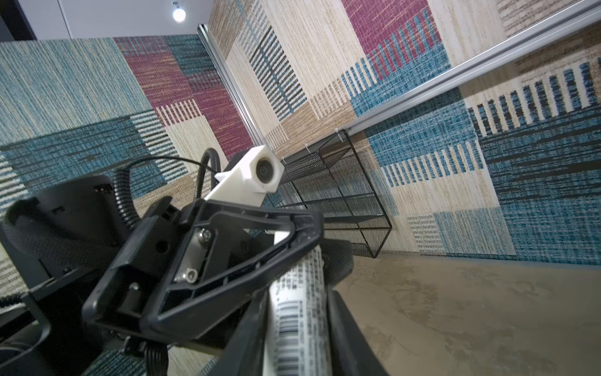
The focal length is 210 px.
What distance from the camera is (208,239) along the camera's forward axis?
11.8 cm

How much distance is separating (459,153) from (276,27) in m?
0.554

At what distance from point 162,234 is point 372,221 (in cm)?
62.0

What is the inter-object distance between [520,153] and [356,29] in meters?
0.392

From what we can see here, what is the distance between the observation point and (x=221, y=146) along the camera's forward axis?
787mm

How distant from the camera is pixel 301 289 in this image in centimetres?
8.6

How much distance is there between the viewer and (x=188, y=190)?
0.692 metres

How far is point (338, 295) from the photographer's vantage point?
3.47 inches

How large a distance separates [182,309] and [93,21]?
88.6cm

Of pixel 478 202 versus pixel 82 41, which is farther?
pixel 82 41

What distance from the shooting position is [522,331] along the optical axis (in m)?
0.330

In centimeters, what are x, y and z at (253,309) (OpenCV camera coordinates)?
(-1.7, 4.4, 8.0)

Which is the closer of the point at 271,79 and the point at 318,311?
the point at 318,311

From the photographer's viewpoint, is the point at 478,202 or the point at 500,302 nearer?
the point at 500,302

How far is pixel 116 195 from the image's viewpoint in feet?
0.524

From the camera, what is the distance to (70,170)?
1.744ft

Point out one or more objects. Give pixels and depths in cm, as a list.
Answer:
- white cylindrical barcode-labelled tube (300,309): 8.1 cm

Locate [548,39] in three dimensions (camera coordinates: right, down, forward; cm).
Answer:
(33.9, -18.4, 28.5)
